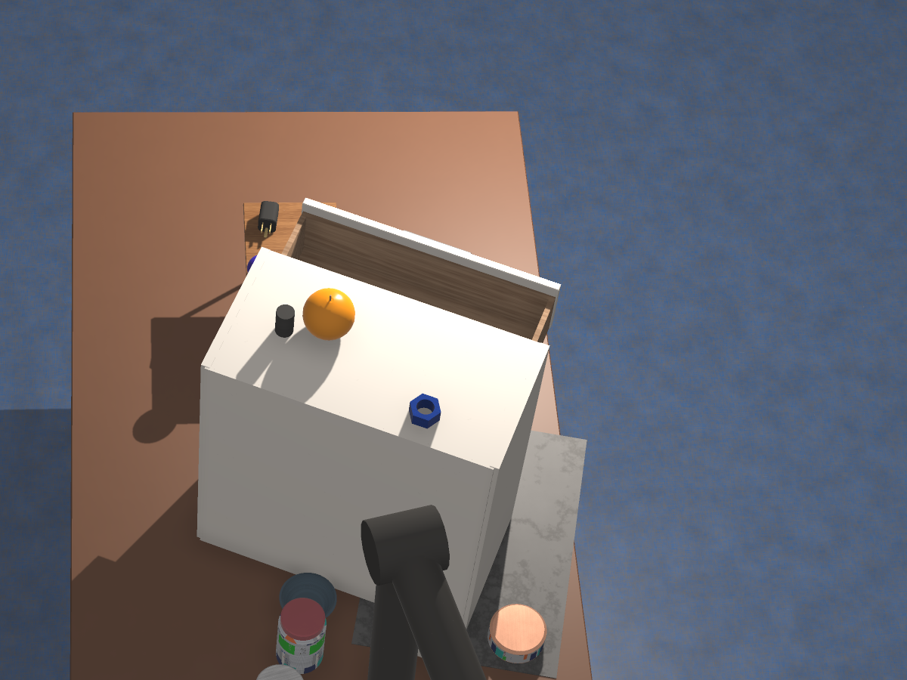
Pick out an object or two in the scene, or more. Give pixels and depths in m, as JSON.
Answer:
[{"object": "nut", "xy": [425, 403], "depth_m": 3.331}, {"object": "plug", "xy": [267, 217], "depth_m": 3.801}]

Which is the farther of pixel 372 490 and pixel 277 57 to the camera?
pixel 277 57

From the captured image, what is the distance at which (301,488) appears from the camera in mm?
3495

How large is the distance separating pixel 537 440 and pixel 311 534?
459mm

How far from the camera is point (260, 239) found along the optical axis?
3.816 meters

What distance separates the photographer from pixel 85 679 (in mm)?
3560

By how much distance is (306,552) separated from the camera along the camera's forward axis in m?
3.631

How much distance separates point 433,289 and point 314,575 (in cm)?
46.5

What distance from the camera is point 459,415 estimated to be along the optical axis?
10.946 feet

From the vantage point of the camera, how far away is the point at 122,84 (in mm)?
5376

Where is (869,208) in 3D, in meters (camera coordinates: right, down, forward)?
(0.905, -0.287, 5.377)

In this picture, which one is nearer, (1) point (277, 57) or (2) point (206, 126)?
(2) point (206, 126)

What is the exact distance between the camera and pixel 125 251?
13.155ft

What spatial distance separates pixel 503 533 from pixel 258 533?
37.4 cm

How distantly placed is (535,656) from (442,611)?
69.3cm

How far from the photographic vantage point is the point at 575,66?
5.534m

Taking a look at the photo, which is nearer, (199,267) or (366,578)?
(366,578)

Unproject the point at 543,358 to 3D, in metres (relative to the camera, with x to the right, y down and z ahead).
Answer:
(0.123, 0.026, 3.404)
